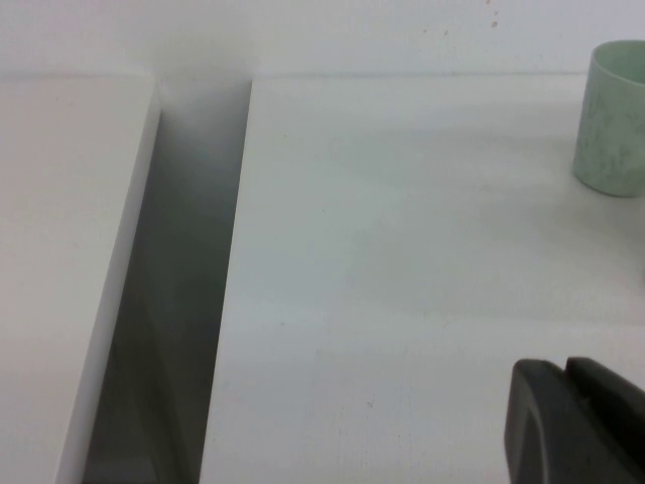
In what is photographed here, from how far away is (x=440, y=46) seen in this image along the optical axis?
57.0 cm

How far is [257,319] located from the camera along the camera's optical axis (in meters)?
0.337

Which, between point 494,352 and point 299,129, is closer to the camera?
point 494,352

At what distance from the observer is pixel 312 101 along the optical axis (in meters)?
0.541

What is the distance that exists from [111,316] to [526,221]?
10.70 inches

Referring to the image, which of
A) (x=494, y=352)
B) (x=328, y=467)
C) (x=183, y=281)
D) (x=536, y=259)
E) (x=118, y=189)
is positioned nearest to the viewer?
(x=328, y=467)

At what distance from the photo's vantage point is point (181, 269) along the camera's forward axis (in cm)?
72.4

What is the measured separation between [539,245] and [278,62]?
1.011 ft

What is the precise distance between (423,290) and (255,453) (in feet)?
0.455

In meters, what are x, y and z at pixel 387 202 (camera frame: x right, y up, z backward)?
(0.048, 0.034, -0.424)

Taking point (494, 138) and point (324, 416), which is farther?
point (494, 138)

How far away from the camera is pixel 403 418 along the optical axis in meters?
0.289

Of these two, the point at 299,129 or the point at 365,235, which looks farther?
the point at 299,129

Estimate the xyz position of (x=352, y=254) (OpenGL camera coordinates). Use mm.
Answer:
(21, -3, -380)

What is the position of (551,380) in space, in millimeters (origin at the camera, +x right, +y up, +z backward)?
(38, -21, -99)

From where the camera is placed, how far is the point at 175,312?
30.20 inches

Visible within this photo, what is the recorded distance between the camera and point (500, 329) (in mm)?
333

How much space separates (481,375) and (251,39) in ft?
1.258

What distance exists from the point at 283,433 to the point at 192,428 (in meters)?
0.681

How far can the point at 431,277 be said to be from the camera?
365 millimetres

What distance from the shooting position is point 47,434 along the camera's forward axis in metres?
0.283

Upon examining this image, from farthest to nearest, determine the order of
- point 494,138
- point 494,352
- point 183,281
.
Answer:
point 183,281
point 494,138
point 494,352

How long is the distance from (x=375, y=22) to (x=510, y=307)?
321 millimetres
